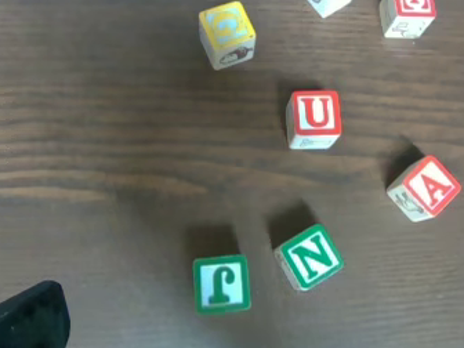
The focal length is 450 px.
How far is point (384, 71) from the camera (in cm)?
33.9
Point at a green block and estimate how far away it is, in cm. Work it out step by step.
Pixel: (220, 272)
Edges: (219, 257), (224, 312)
Apparent span = √((224 - 219)² + (312 - 257)²) = 55 px
True span ≈ 3.0 cm
Distance = focal length · true span / apparent span = 450 · 3.0 / 55 = 24.5 cm
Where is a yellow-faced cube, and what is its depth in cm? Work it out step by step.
Pixel: (227, 26)
Edges: (218, 6), (237, 62)
Apparent span = √((237 - 218)² + (62 - 6)²) = 59 px
True span ≈ 3.9 cm
Distance = focal length · true span / apparent span = 450 · 3.9 / 59 = 29.7 cm
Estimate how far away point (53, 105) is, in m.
0.30
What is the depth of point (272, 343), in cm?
27.5
